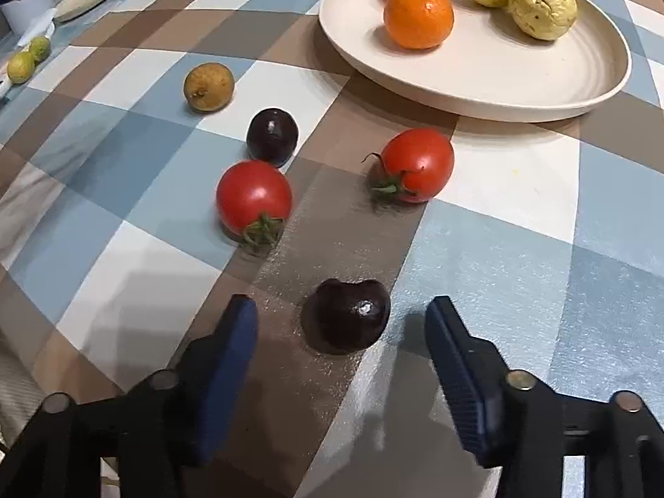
Is the tomato at <417, 159> small enough across to fit a 0.7 inches opening? Write 1 for yes and 0 for no.
0

For the small brown fruit and the tomato at <417, 159>, whose distance to the camera is larger?
The small brown fruit, by depth.

how far away is the cream plate at <490, 71> from the camera in this shot
Use inches. Round it.
The depth is 8 inches.

What's the distance between the tomato at <417, 159> and the cream plate at <490, 71>? Use inches. Round it.
~4 inches

